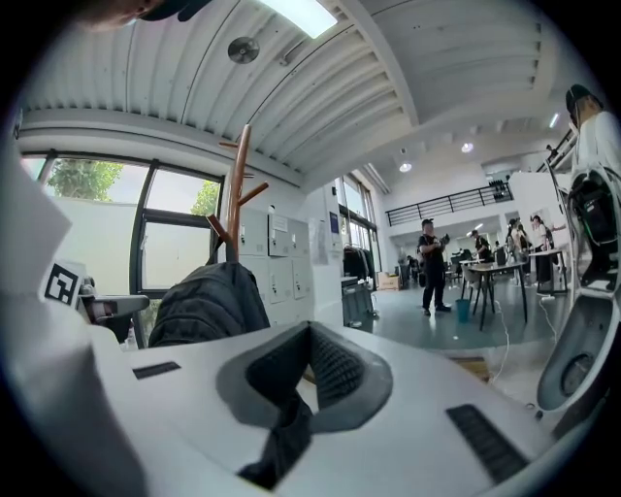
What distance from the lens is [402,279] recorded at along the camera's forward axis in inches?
190.87

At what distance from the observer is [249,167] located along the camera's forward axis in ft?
5.868

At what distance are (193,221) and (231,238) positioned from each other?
164.0cm

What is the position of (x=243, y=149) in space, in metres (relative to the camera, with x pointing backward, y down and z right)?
(-0.372, -0.306, -0.212)

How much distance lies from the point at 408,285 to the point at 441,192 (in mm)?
3511

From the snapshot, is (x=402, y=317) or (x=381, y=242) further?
(x=381, y=242)

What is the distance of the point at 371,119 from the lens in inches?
53.47

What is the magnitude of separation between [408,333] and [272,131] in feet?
10.727

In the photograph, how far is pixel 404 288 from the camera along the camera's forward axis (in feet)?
15.050

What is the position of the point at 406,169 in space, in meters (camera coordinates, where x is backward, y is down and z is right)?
(-4.272, -2.811, 3.319)

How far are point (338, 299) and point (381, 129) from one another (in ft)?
7.644

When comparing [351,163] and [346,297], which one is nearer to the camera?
[351,163]

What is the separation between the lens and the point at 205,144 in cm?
125.0

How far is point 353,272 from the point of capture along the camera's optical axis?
319.8cm

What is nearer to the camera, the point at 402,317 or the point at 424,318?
the point at 424,318

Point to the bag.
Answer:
(208, 301)

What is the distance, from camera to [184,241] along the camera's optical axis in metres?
1.342

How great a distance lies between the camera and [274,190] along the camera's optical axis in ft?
6.747
